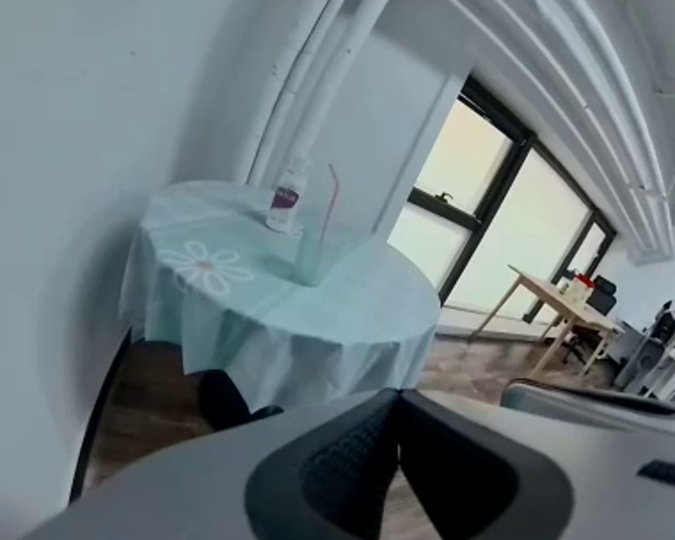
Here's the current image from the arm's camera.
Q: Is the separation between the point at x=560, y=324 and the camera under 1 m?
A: No
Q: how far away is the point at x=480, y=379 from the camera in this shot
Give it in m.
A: Looks like 1.629 m.
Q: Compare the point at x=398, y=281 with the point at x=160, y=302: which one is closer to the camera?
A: The point at x=160, y=302 sits closer.
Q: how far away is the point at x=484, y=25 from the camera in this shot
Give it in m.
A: I'd estimate 0.966 m.
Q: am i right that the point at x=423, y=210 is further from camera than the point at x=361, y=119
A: Yes
